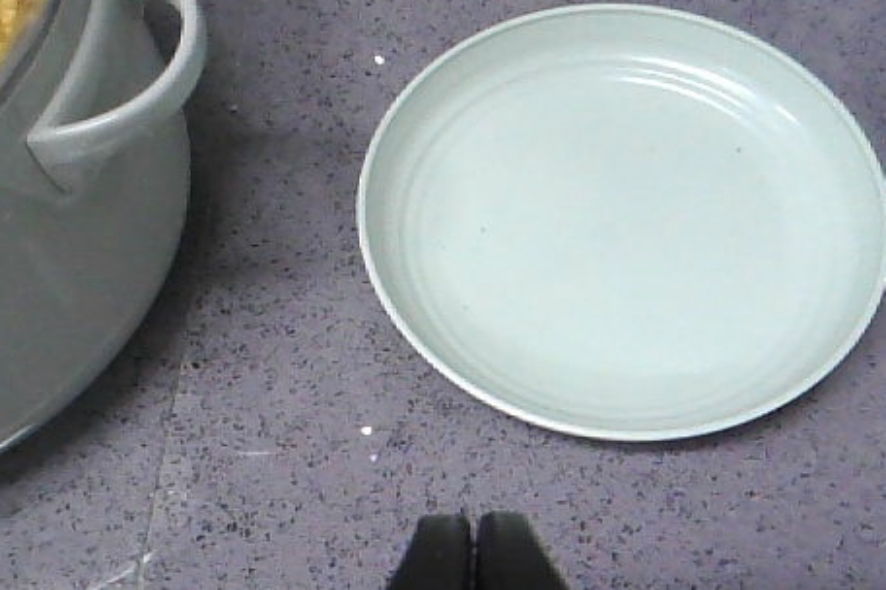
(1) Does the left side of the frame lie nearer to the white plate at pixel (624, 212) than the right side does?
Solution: no
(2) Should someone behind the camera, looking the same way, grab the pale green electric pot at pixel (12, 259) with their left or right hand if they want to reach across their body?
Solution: right
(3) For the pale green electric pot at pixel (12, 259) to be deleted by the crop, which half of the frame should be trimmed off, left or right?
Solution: left
